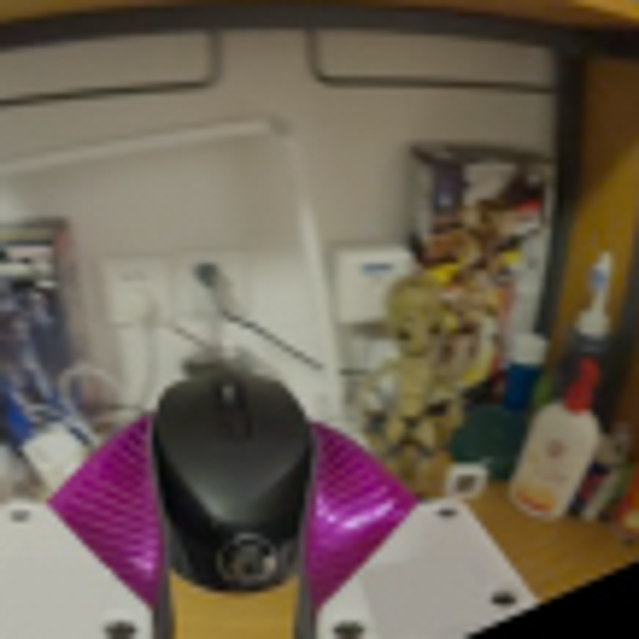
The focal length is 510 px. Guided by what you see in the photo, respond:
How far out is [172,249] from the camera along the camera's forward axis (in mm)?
591

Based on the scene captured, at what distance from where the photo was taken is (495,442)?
0.621 m

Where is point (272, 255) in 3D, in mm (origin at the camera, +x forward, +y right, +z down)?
(625, -57, -79)

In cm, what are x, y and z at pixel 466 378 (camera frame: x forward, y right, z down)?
(70.5, 20.9, 8.7)

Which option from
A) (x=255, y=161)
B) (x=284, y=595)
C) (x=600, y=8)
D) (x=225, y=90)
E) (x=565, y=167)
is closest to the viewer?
(x=600, y=8)

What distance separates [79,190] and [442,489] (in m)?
0.561

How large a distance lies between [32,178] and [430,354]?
20.41 inches

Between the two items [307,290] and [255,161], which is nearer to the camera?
[255,161]

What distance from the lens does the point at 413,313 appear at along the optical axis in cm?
57.4

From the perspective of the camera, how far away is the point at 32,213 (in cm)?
52.8

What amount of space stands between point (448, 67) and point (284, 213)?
277mm

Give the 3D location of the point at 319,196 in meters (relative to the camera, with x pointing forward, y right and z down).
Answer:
(0.607, 0.002, -0.147)

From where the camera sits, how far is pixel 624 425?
0.601 m

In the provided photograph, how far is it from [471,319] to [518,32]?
0.358 m

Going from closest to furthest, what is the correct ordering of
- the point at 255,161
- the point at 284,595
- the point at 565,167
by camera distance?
1. the point at 284,595
2. the point at 255,161
3. the point at 565,167

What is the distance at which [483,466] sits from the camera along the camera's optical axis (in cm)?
59.1

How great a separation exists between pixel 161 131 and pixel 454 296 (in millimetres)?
406

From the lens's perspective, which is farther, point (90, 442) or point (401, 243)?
point (401, 243)

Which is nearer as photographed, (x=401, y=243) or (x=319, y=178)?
(x=319, y=178)

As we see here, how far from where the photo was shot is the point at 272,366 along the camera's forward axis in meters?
0.695

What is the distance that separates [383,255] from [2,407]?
506 mm

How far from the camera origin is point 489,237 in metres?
0.610

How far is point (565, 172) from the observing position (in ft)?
2.094
